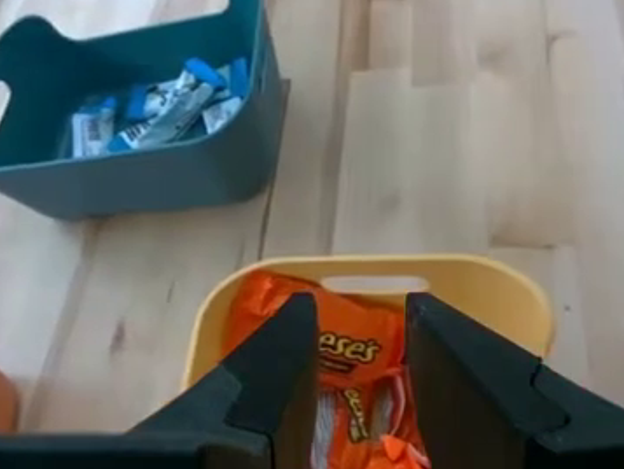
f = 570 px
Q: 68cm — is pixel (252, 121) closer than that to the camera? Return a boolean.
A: true
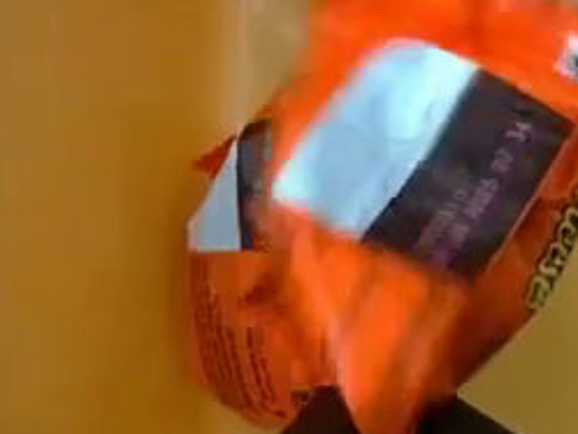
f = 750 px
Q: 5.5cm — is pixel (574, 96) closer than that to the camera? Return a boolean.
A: false
